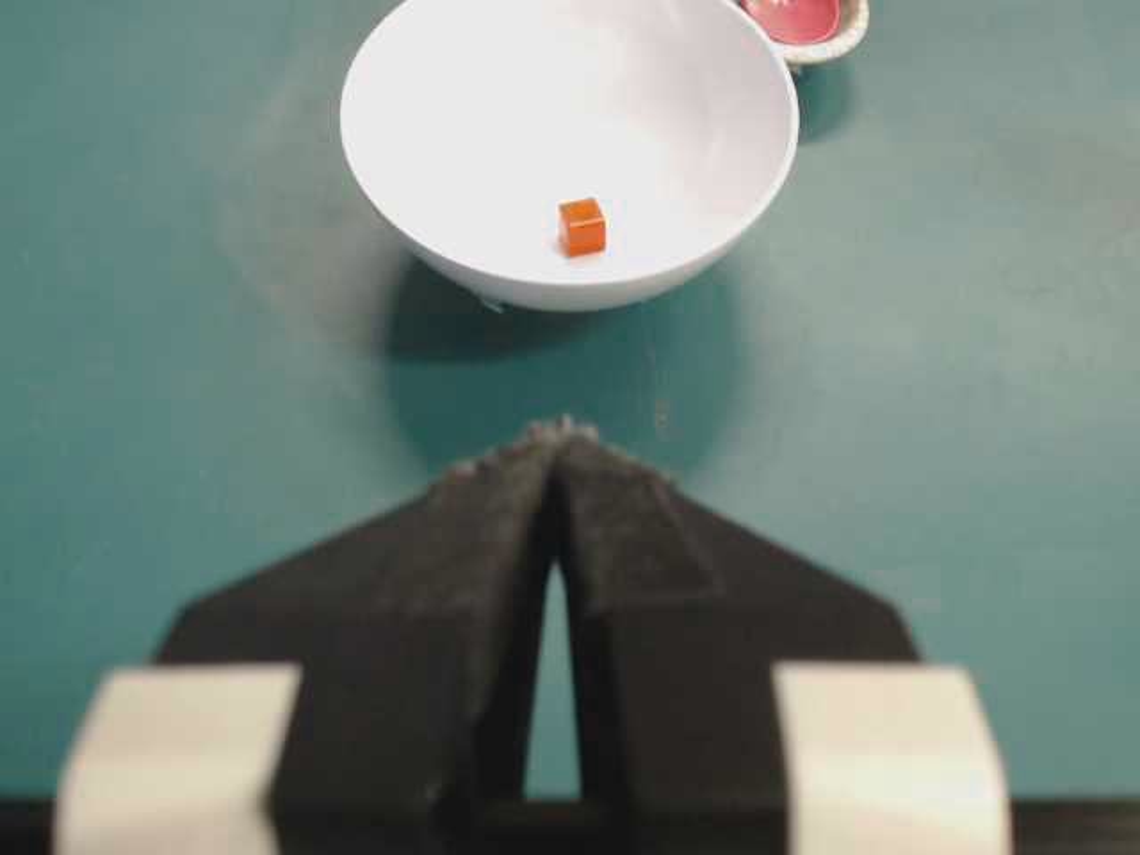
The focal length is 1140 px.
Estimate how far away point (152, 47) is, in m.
0.382
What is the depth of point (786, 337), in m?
0.321
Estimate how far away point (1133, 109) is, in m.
0.364
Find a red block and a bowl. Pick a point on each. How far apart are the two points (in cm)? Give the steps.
Red block: at (581, 225), depth ≈ 31.9 cm
Bowl: at (480, 105), depth ≈ 34.4 cm
Offset across the image ≈ 5.0 cm
Depth offset = 34.4 - 31.9 = 2.5 cm
Distance = sqrt(offset across the image^2 + depth offset^2) = sqrt(5.0^2 + 2.5^2) = 5.6 cm
